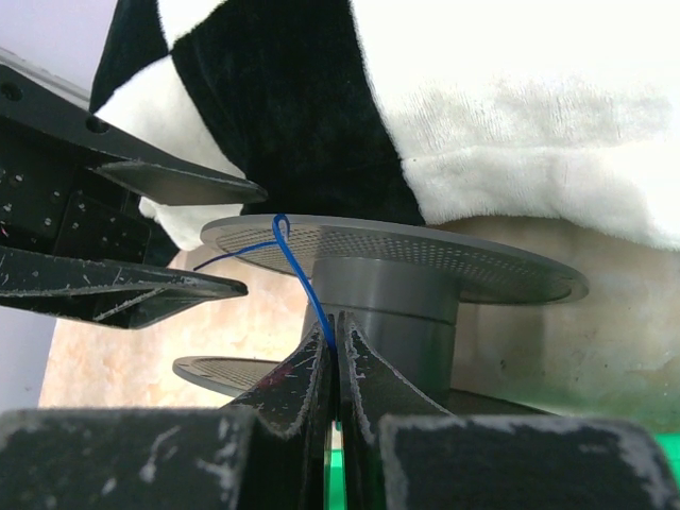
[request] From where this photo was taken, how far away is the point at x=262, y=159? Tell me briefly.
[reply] Looking through the camera, the point at x=262, y=159 is about 28.6 cm away.
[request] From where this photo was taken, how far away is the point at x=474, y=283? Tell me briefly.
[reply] Looking through the camera, the point at x=474, y=283 is about 24.0 cm away.
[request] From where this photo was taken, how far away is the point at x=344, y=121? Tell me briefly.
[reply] Looking through the camera, the point at x=344, y=121 is about 23.9 cm away.
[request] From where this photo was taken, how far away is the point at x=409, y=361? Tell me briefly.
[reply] Looking through the camera, the point at x=409, y=361 is about 22.4 cm away.
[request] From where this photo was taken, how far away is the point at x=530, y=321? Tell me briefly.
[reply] Looking through the camera, the point at x=530, y=321 is about 29.7 cm away.
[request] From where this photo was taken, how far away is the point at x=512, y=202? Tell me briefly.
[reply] Looking through the camera, the point at x=512, y=202 is about 23.4 cm away.
